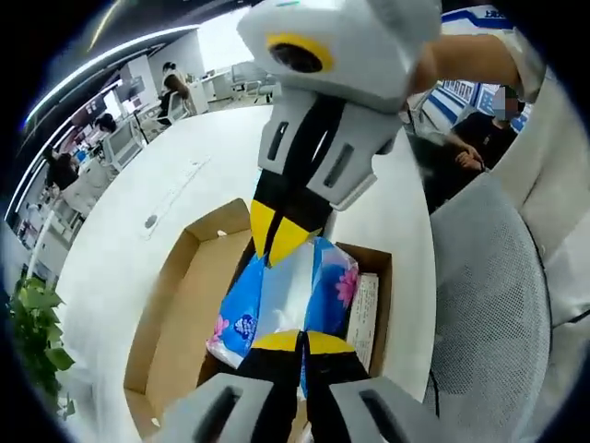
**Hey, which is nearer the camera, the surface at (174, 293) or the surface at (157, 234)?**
the surface at (174, 293)

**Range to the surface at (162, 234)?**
about 0.333 m

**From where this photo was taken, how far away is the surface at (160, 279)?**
about 0.234 m

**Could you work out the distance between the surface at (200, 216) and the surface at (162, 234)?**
about 0.099 m

